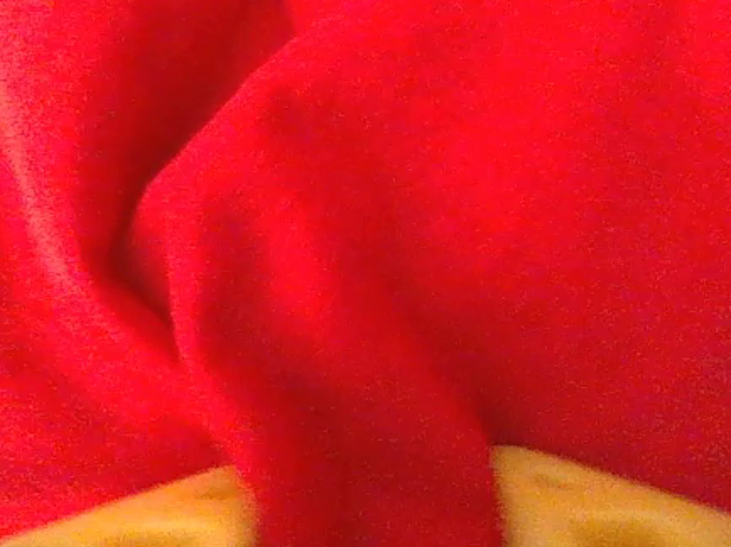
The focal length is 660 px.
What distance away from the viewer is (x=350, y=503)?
8.3 cm

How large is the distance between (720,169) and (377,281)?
0.169ft

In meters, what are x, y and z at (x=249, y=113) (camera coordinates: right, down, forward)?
(-0.015, -0.021, 0.087)

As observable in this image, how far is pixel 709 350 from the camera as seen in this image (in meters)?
0.092

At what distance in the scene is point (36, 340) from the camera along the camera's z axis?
0.305 feet

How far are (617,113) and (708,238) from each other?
0.072 feet

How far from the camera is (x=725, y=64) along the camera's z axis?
91 millimetres

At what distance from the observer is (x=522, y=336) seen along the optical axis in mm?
94

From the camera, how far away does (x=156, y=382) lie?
0.291 ft

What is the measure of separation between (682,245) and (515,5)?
4.1 cm

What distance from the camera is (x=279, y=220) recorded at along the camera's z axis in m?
0.085

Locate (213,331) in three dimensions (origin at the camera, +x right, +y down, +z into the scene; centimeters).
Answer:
(-1.9, 0.7, 8.2)

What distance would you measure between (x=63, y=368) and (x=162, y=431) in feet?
0.054

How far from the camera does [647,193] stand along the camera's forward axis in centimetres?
9.2

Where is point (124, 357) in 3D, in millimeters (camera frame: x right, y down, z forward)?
(-32, 11, 90)

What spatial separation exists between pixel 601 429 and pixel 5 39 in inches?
3.92

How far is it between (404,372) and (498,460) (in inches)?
0.73

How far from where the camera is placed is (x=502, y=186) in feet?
0.301
